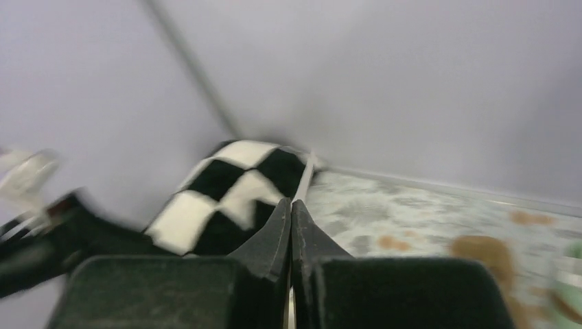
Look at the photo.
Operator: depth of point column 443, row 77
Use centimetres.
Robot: Roughly 56.8 centimetres from the viewpoint.
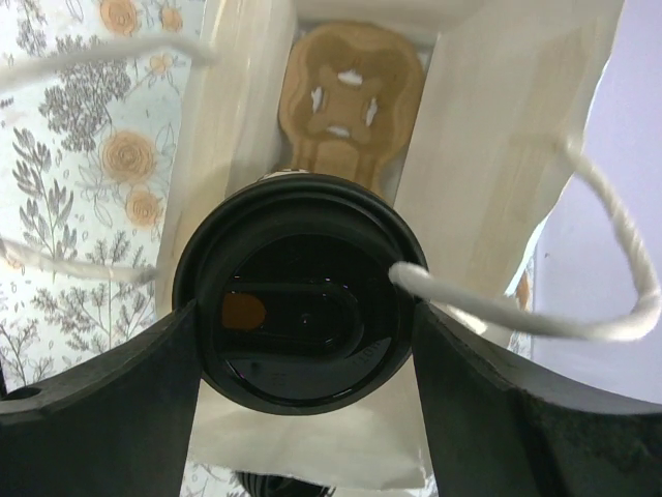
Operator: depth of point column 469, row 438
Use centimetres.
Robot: Roughly 9.3 centimetres from the viewpoint.
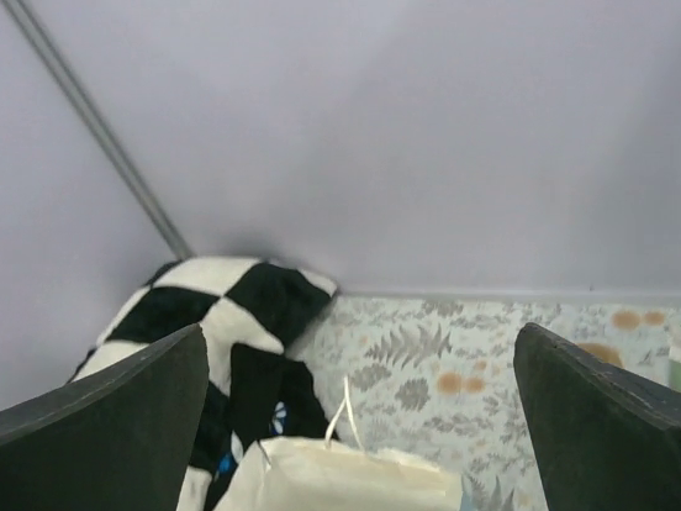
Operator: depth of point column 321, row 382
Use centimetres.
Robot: Roughly 92.7 centimetres from the viewpoint.
